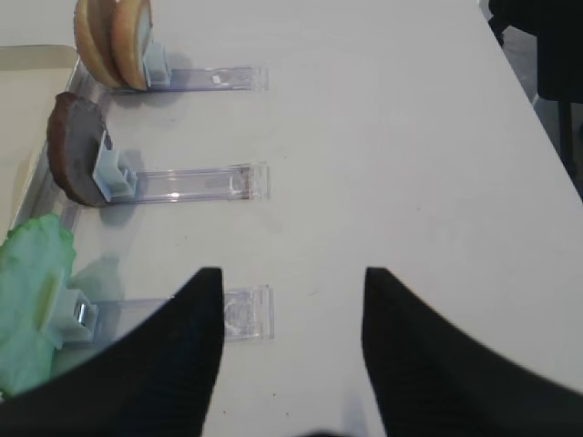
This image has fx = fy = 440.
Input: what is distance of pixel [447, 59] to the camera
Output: About 49.8 cm from the camera.
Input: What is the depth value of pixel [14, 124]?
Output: Roughly 40.6 cm from the viewpoint.
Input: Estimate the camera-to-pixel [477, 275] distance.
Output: About 33.4 cm.
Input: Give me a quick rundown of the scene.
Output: A white tabletop has what look like toy burger pieces along its left side, each by a small white block on a clear strip. The right part of the table is empty. Two dark, blurry gripper fingers show at the bottom with nothing between them.
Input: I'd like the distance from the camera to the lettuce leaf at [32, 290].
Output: I'd estimate 24.8 cm.
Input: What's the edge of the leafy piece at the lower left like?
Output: Its edge is wavy and ruffled.
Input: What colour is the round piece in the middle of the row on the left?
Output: Dark brown
